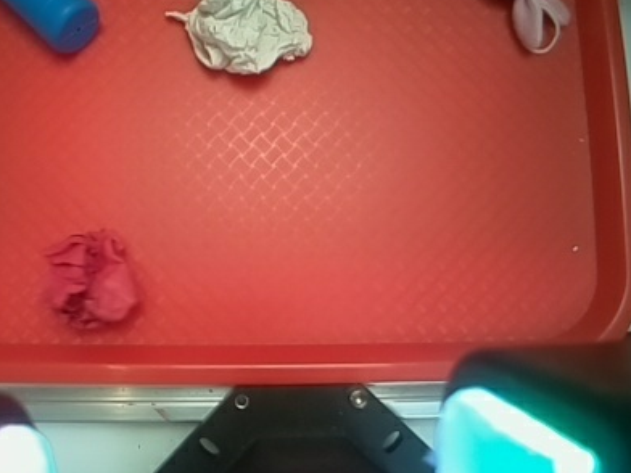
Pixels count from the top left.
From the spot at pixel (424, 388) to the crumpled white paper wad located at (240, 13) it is 22 cm.
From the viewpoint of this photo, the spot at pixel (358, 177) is 29 cm away.
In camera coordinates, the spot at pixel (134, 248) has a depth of 28 cm.
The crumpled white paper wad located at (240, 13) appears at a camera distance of 27 cm.
